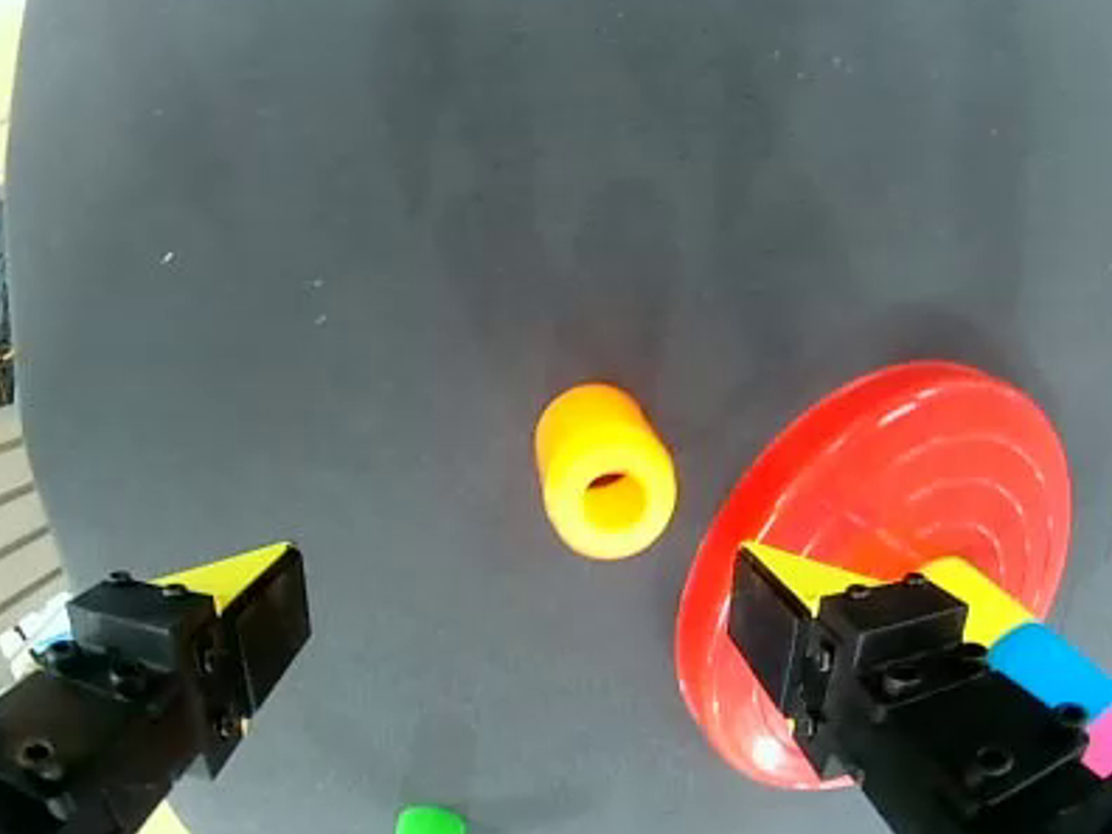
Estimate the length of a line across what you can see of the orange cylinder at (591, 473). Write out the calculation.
True size ≈ 2.6 cm
Opposite edges: (542, 483), (669, 458)
Size in pixels = √((669 − 542)² + (483 − 458)²) = 129 px
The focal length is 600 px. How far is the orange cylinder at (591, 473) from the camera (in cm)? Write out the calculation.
Depth = focal length × true size / size in pixels = 600 × 2.6 / 129 = 12.1 cm
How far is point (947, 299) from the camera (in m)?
0.163
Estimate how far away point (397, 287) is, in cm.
16.4
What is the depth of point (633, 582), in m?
0.172
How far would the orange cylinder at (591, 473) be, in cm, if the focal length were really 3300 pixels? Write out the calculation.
Depth = focal length × true size / size in pixels = 3300 × 2.6 / 129 = 66.5 cm
